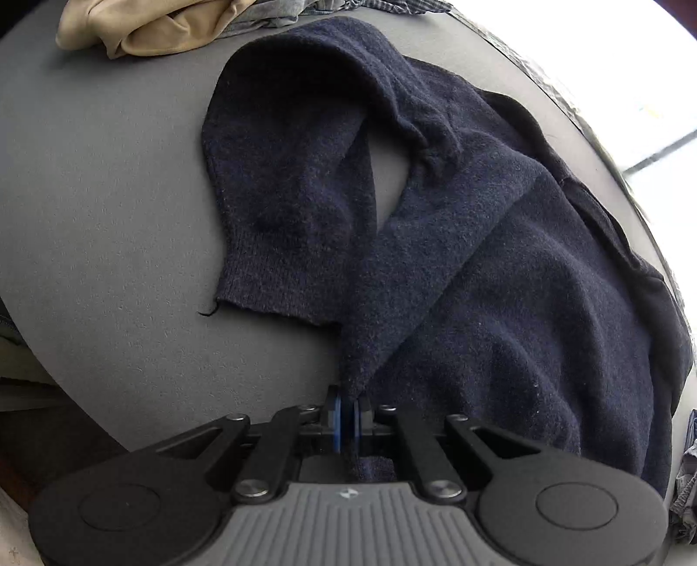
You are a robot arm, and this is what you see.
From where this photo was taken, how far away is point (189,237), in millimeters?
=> roughly 191 mm
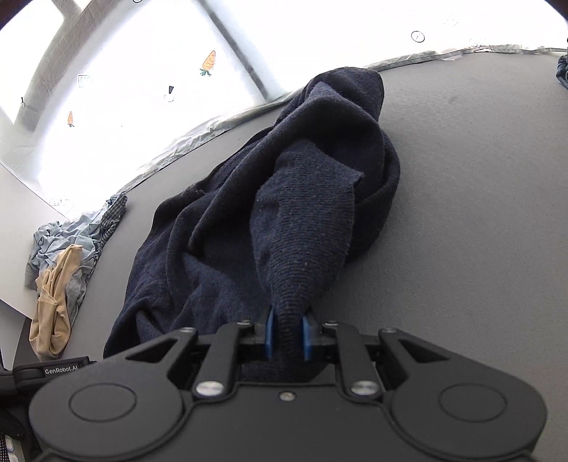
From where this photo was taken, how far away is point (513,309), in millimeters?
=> roughly 140 mm
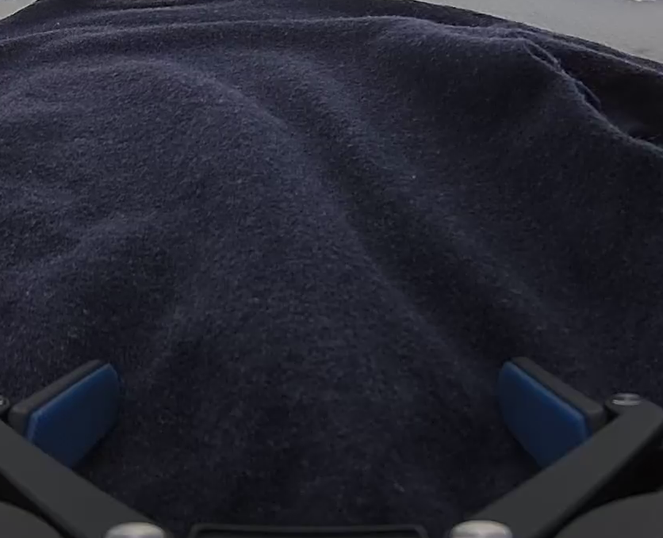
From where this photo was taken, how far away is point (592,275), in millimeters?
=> roughly 181 mm
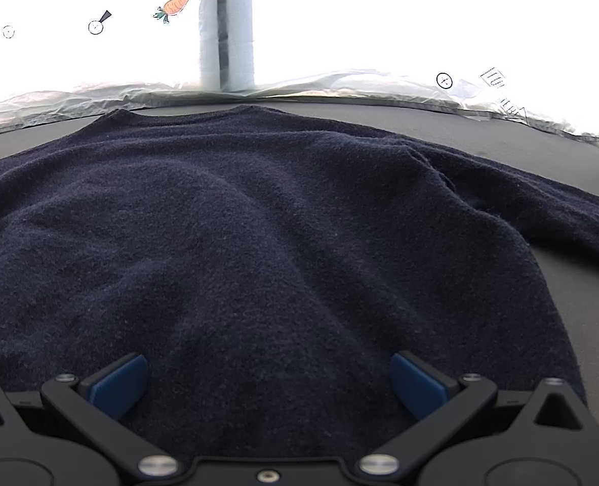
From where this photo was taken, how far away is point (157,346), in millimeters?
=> roughly 144 mm
